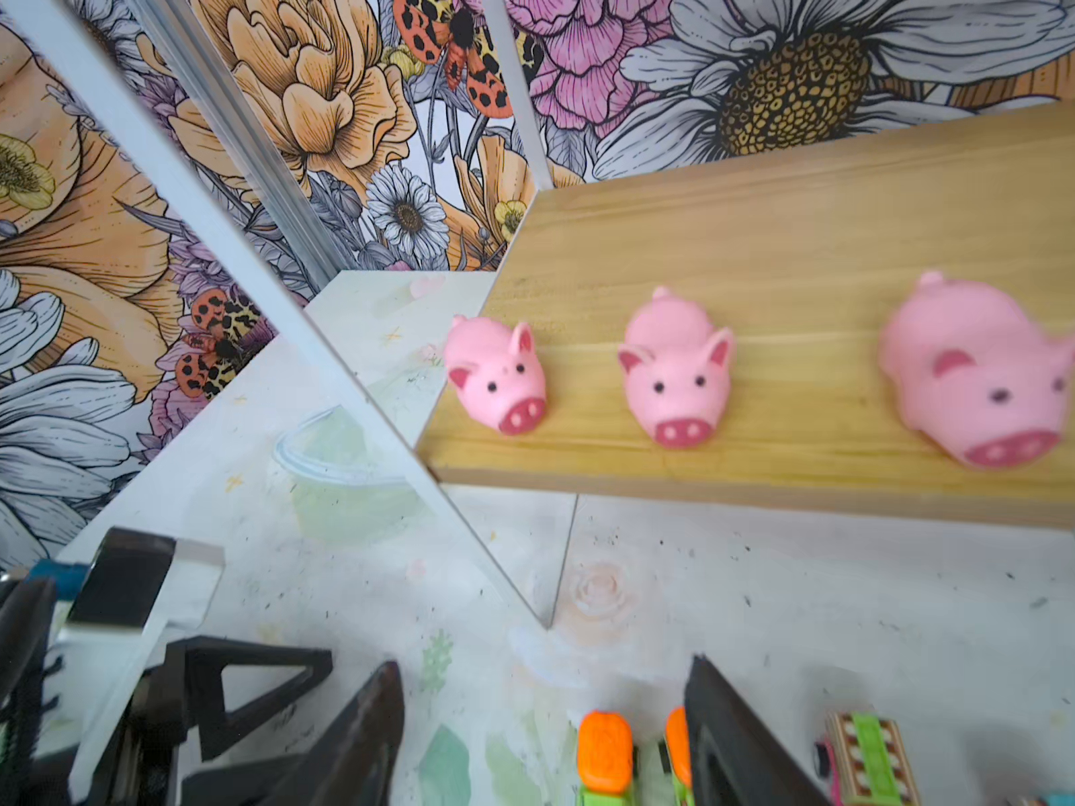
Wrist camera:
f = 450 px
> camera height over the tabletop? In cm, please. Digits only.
28.0
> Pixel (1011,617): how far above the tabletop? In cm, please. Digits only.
0.0
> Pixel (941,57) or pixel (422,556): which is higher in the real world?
pixel (941,57)
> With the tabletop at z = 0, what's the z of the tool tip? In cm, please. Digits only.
18.0
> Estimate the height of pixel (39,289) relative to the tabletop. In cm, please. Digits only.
16.4
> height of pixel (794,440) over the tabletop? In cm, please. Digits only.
16.3
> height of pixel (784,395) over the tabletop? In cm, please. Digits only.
16.3
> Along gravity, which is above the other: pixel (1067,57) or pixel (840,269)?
pixel (840,269)
